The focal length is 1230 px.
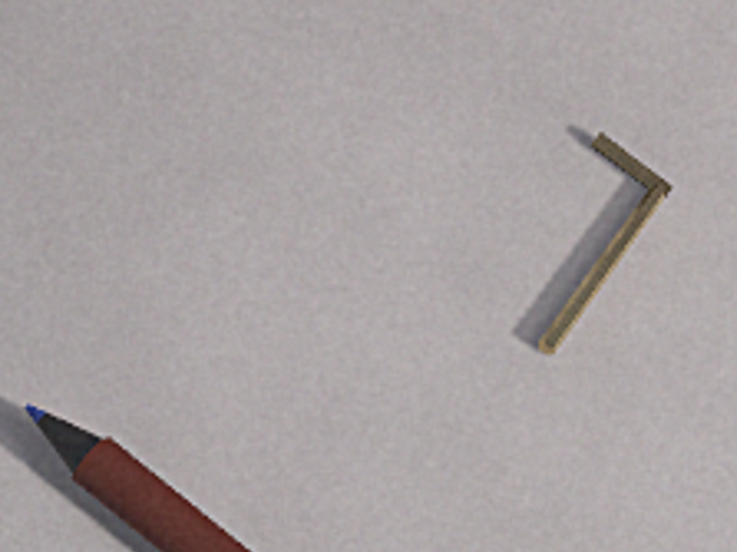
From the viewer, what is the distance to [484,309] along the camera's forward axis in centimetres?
27.2

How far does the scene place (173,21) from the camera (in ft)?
0.941

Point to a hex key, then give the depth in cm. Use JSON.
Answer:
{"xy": [616, 246], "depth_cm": 28.3}

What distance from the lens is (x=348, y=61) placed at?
29.4 centimetres

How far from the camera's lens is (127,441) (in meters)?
0.239

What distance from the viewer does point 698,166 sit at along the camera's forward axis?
305 millimetres
